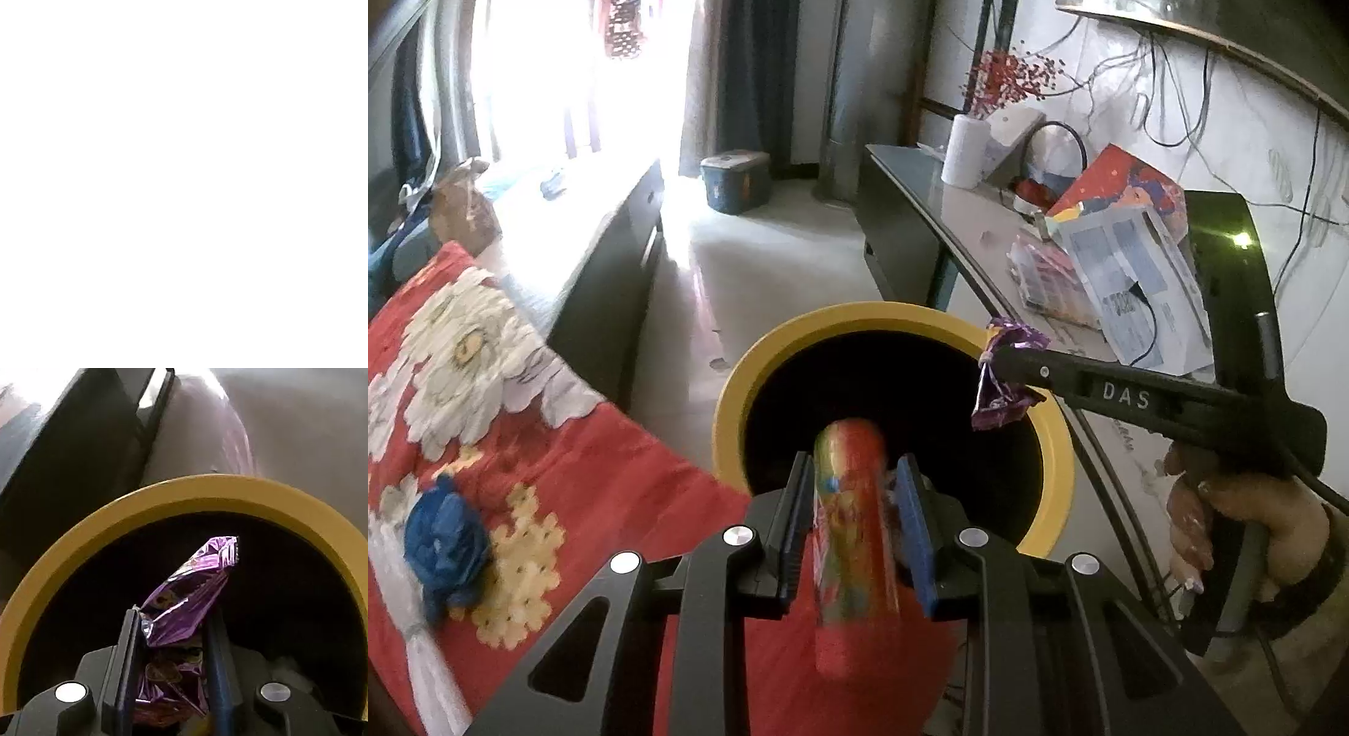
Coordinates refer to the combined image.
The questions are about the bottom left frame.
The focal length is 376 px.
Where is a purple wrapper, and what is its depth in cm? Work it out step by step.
Pixel: (192, 590)
Endpoints: (174, 572), (210, 608)
Apparent span = sqrt((210 - 174)^2 + (608 - 572)^2) = 51 px
Real span: about 1.6 cm
Distance from the camera = focal length * real span / apparent span = 376 * 1.6 / 51 = 11.8 cm
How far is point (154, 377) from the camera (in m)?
1.31
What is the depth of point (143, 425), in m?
1.19
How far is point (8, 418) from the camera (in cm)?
83.2
